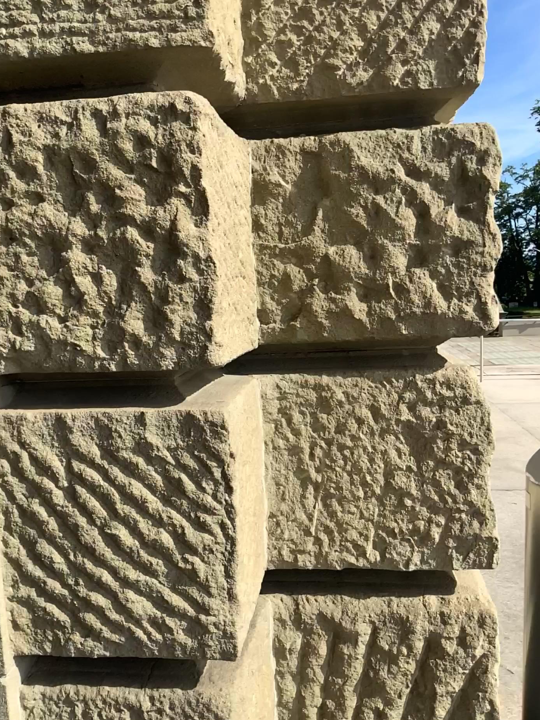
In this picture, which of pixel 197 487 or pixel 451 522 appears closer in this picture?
pixel 197 487

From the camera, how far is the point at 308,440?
1.39m

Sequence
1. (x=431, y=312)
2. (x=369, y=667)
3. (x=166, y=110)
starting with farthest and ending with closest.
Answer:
(x=369, y=667) > (x=431, y=312) > (x=166, y=110)

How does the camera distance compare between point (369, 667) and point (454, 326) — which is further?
point (369, 667)

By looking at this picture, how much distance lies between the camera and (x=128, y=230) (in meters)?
1.00

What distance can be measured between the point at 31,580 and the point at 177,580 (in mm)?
261

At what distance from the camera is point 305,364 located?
1409 mm

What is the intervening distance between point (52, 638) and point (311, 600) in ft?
1.88

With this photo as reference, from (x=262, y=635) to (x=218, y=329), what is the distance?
77cm

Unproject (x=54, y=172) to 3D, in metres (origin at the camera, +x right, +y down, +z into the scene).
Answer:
(-0.35, -0.31, 1.01)

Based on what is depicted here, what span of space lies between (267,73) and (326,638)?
124cm

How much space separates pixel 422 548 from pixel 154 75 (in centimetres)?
109

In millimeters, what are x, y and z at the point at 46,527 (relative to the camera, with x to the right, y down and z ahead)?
(-387, 290, 1080)

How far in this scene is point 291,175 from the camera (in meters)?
1.32

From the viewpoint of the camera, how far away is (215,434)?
1.03 metres

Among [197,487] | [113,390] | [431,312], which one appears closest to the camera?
[197,487]

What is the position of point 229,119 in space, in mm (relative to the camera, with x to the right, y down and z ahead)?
(-83, -500, 1288)

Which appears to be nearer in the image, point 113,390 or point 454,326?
point 113,390

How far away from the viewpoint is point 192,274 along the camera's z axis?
998 mm

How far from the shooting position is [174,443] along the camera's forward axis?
1.04m

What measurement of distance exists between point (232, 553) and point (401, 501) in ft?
1.52

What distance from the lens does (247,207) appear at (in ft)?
3.81

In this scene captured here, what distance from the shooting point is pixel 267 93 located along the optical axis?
1292 millimetres
